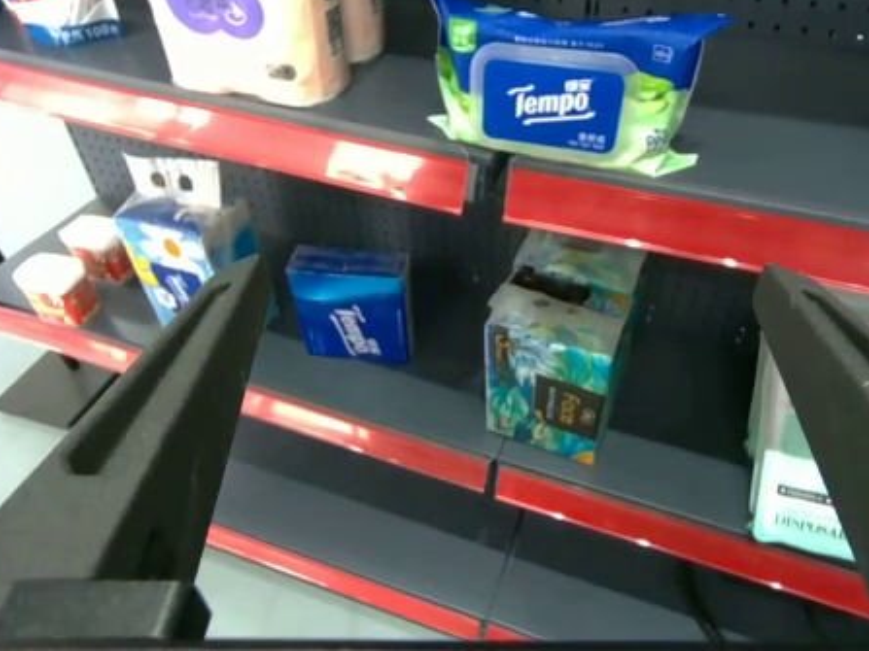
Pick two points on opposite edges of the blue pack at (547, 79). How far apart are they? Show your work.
Real size ≈ 17.5 cm
Edge pixels: (439, 67), (690, 95)
Size in the image = sqrt((690 - 439)^2 + (95 - 67)^2) = 253 px
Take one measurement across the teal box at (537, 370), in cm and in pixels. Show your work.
Real size ≈ 13.5 cm
Edge pixels: (487, 355), (614, 393)
Size in the image = sqrt((614 - 487)^2 + (393 - 355)^2) = 133 px
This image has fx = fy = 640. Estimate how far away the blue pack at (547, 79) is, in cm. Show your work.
Distance from the camera = focal length * real size / size in the image = 640 * 17.5 / 253 = 44.3 cm
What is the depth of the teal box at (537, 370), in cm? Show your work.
Distance from the camera = focal length * real size / size in the image = 640 * 13.5 / 133 = 65.0 cm
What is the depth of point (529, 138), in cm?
45.4
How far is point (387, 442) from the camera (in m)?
0.790
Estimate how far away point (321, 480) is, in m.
1.183
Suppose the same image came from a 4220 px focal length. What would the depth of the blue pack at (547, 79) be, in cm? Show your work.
Distance from the camera = focal length * real size / size in the image = 4220 * 17.5 / 253 = 291.9 cm
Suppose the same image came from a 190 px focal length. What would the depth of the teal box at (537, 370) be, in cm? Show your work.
Distance from the camera = focal length * real size / size in the image = 190 * 13.5 / 133 = 19.3 cm
